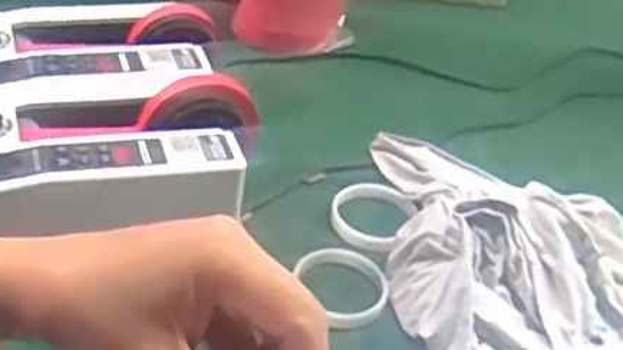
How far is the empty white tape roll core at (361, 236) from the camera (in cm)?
82.7
